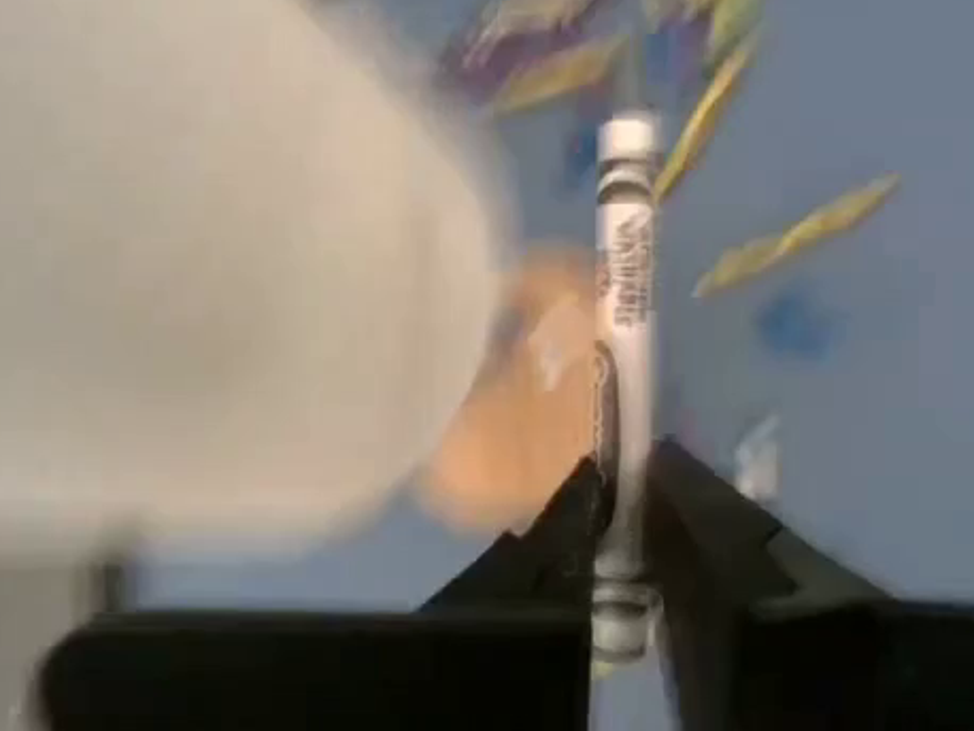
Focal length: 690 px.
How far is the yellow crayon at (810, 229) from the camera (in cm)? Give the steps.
True size ≈ 9.9 cm
Endpoints: (696, 285), (889, 192)
Size in pixels = sqrt((889 - 696)^2 + (285 - 192)^2) = 214 px
Depth = focal length * true size / size in pixels = 690 * 9.9 / 214 = 31.9 cm
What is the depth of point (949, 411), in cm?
29.1
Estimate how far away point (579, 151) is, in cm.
40.8
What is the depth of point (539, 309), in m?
0.356
